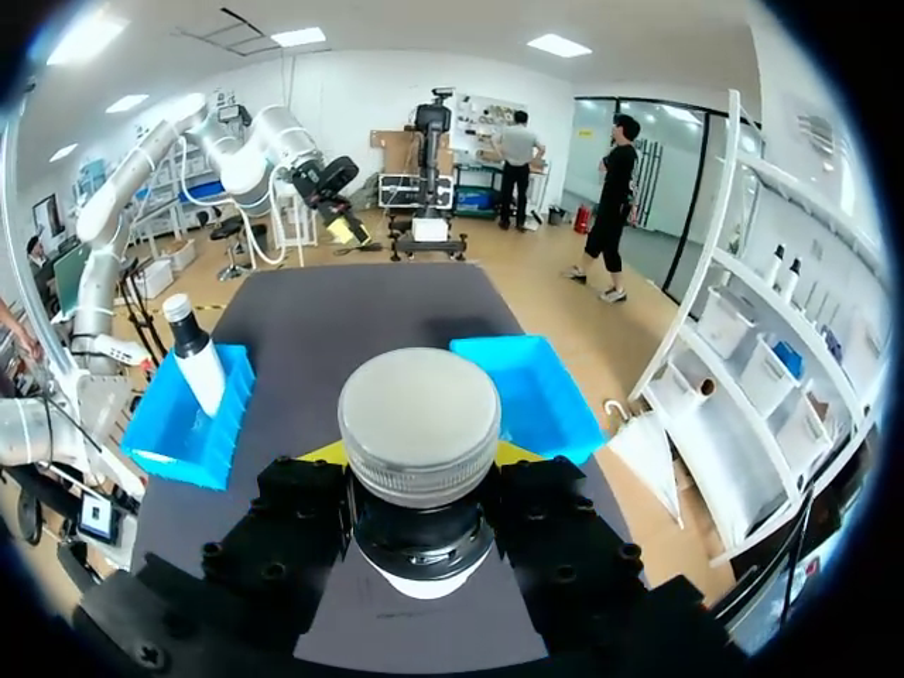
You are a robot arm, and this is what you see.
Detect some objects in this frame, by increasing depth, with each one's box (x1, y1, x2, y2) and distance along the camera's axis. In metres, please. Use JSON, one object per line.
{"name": "white and black bottle", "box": [162, 294, 225, 417], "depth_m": 0.296}
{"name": "blue plastic bin", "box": [449, 335, 607, 465], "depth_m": 0.443}
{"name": "white plastic bin", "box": [654, 360, 703, 418], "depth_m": 1.092}
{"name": "white umbrella", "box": [605, 400, 684, 530], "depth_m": 1.096}
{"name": "black stool", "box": [209, 216, 250, 281], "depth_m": 2.051}
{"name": "cardboard box", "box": [370, 130, 453, 175], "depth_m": 3.367}
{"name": "red fire extinguisher", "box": [573, 205, 590, 234], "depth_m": 3.817}

